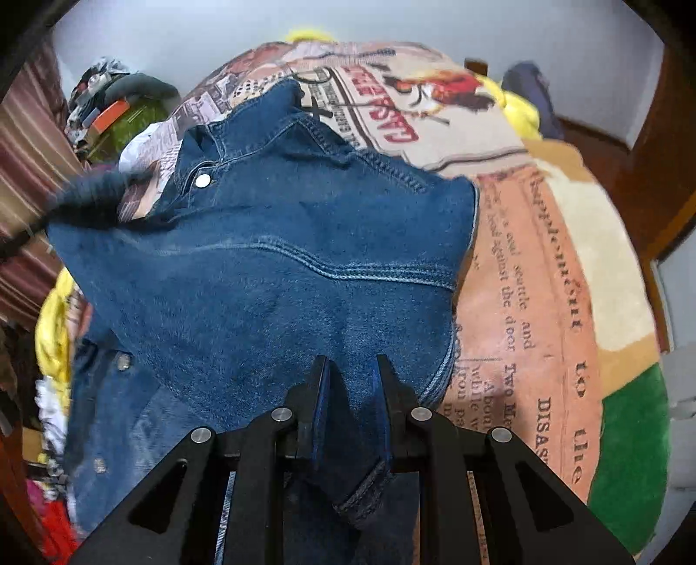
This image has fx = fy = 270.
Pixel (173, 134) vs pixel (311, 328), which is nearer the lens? That's pixel (311, 328).
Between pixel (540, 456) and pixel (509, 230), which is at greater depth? Pixel (509, 230) is further away.
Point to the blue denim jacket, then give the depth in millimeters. (279, 277), 154 mm
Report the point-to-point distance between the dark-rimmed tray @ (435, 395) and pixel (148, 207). I can't tell, because I don't see any dark-rimmed tray.
